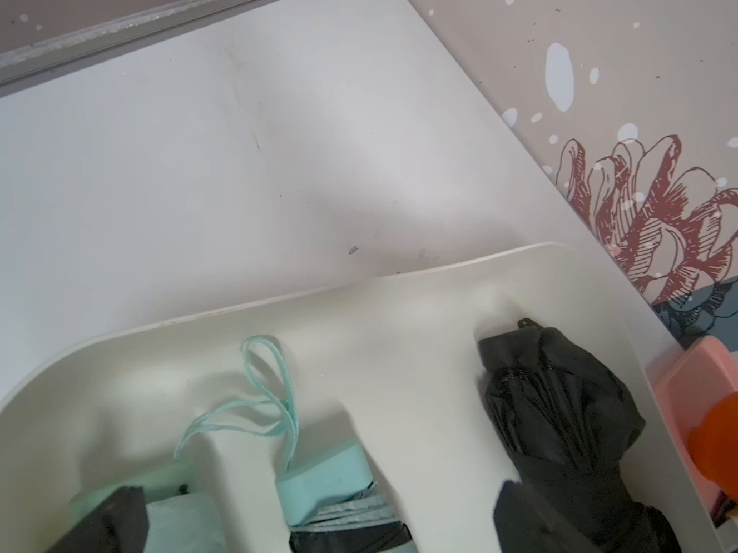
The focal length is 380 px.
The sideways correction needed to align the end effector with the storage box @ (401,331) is 6.0 cm to the right.
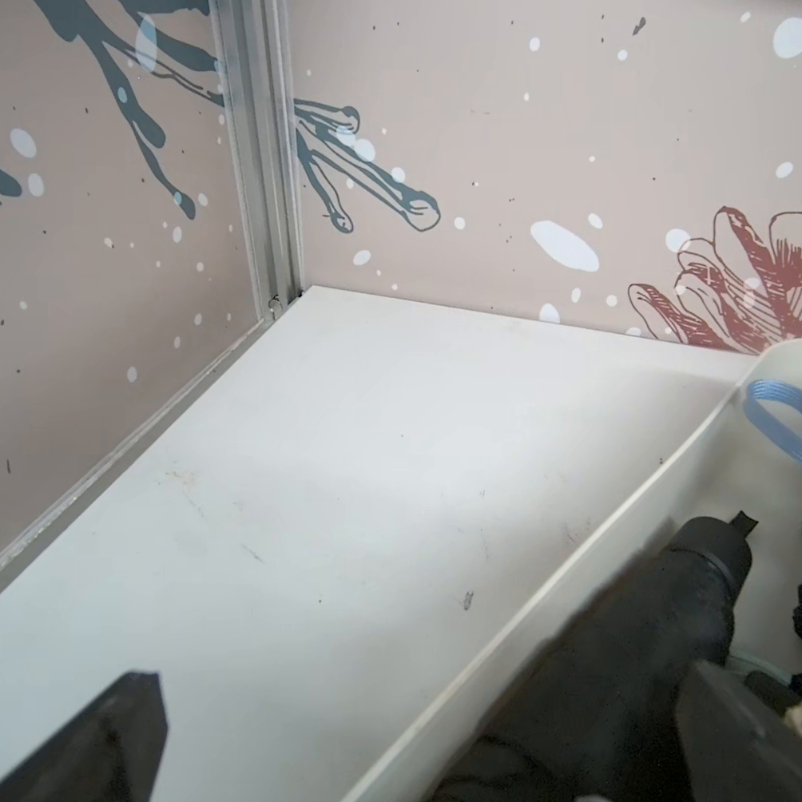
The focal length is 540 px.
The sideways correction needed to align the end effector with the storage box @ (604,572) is 6.1 cm to the right.
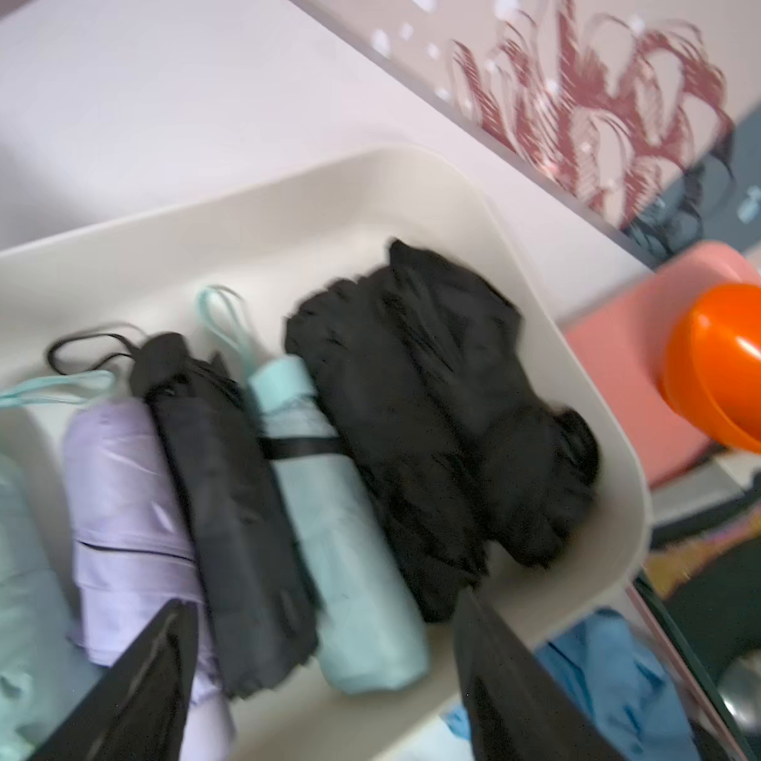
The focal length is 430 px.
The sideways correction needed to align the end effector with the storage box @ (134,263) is 10.9 cm to the left.
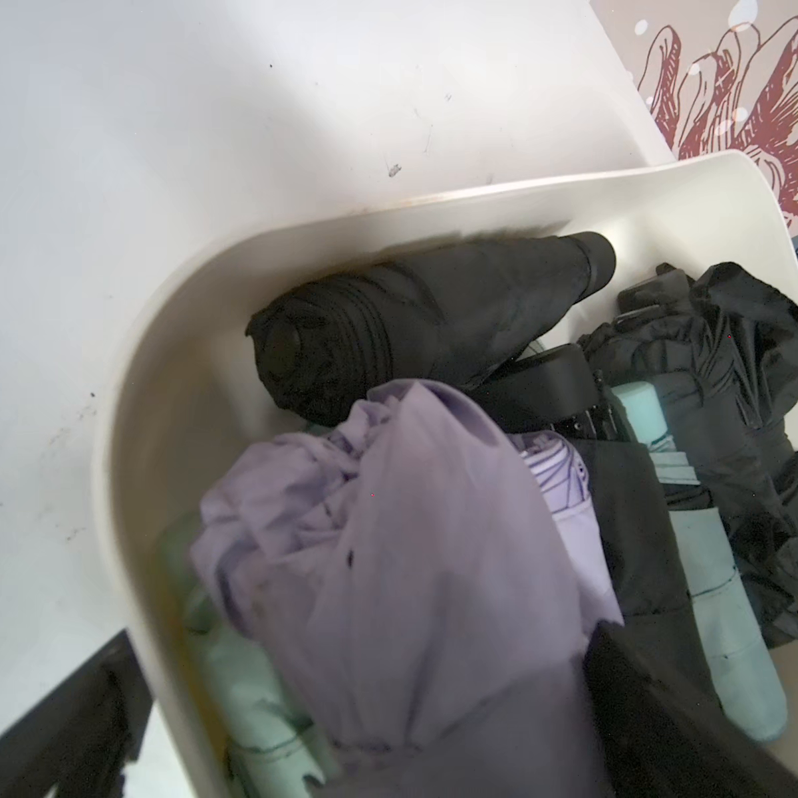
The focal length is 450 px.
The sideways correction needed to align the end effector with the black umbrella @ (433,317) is 1.7 cm to the right.
